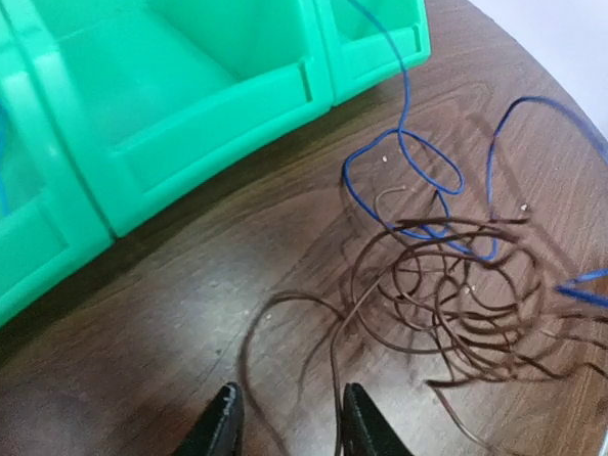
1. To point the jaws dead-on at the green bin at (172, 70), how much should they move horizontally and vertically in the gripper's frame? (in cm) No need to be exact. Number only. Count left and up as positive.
+7, +9
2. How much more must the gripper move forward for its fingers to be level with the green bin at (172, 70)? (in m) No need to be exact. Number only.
0.14
